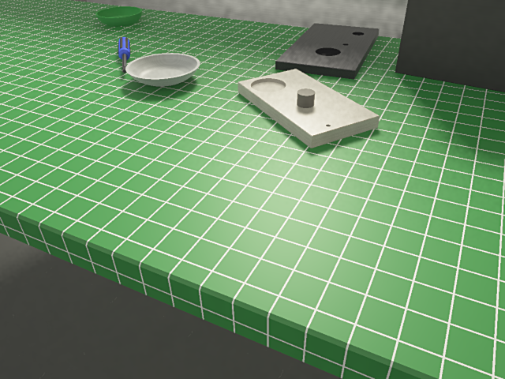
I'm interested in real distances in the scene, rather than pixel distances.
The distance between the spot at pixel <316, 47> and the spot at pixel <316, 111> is 18.7 centimetres.
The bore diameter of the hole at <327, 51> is 3.1 centimetres.
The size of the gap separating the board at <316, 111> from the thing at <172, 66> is 5.3 centimetres.
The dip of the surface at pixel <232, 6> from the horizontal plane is 90 deg.
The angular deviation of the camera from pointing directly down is 54 deg.
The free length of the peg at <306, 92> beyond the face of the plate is 1.2 centimetres.
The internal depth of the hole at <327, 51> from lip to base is 0.7 centimetres.
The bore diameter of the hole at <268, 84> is 3.7 centimetres.
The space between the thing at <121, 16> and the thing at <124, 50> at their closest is 9.7 centimetres.
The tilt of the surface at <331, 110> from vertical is 90 deg.
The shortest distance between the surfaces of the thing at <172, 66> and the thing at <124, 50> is 0.9 centimetres.
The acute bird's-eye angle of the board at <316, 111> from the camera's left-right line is 62 deg.
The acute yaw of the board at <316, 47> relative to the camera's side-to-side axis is 68 deg.
